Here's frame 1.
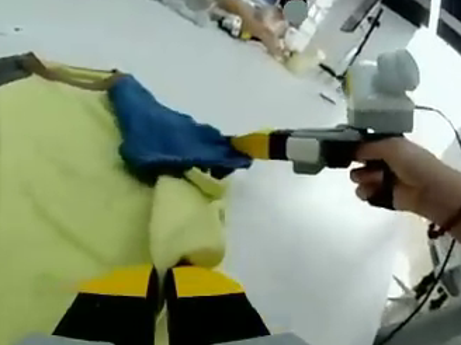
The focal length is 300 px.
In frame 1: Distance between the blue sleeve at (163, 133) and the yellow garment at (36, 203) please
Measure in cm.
Around 13 cm.
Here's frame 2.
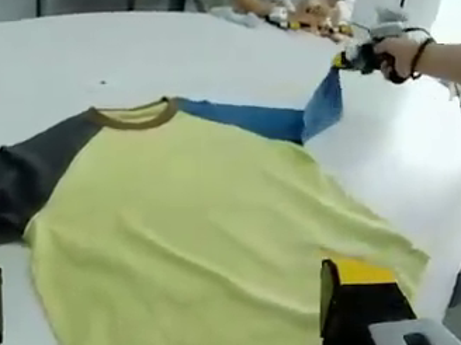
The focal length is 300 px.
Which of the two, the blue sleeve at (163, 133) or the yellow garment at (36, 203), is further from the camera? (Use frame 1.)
the blue sleeve
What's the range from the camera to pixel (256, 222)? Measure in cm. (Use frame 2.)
30 cm or so.
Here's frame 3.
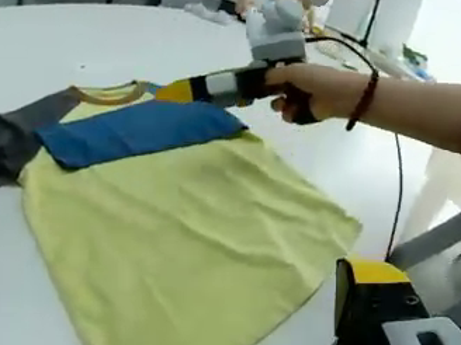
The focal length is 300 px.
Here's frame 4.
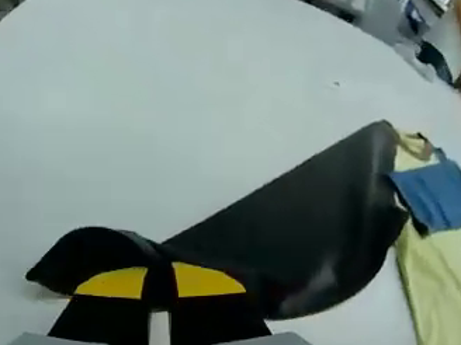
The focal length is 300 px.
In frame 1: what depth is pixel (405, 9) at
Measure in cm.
It's 440 cm away.
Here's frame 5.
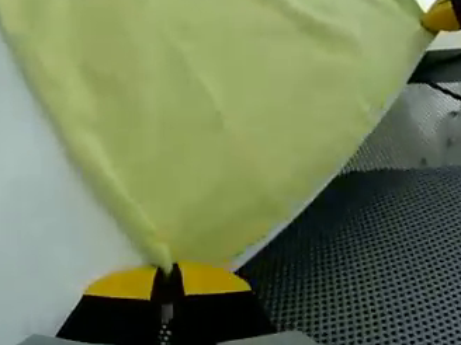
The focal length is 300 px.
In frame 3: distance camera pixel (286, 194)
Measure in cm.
40 cm or so.
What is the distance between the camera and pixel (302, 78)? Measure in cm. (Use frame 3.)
Roughly 31 cm.
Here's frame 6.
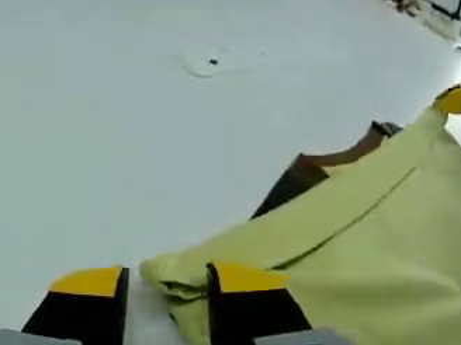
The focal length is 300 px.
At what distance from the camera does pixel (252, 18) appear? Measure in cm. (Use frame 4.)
Looks like 51 cm.
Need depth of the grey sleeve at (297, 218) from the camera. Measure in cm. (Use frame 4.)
It's about 22 cm away.
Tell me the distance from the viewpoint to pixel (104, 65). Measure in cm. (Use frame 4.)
26 cm, roughly.
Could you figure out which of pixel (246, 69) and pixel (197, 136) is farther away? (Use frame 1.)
Probably pixel (246, 69).
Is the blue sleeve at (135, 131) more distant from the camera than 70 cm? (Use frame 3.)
no
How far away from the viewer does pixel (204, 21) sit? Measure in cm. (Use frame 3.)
Roughly 111 cm from the viewpoint.
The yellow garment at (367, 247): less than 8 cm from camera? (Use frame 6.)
no
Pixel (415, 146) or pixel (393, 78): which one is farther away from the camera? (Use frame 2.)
Pixel (415, 146) is farther.
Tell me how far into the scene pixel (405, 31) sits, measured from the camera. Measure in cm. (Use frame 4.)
Around 283 cm.
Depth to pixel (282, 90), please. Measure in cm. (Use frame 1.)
It's roughly 87 cm from the lens.
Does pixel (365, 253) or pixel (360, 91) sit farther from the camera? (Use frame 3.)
Probably pixel (365, 253).
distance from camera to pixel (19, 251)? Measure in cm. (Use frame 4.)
It's roughly 13 cm from the lens.
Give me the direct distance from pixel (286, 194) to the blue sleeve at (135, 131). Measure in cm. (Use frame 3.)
Close to 22 cm.
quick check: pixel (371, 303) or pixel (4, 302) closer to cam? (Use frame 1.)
Pixel (4, 302) is closer to the camera.
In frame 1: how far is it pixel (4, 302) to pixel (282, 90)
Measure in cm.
My estimate is 87 cm.
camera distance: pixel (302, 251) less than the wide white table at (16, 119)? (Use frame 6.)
yes
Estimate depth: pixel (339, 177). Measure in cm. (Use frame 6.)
About 21 cm from the camera.
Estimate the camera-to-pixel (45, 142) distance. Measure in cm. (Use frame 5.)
Somewhere near 11 cm.
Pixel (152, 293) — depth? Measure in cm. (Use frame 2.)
21 cm, roughly.
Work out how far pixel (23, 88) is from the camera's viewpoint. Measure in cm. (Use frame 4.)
Around 20 cm.
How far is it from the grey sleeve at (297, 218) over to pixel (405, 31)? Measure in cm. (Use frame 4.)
The distance is about 372 cm.
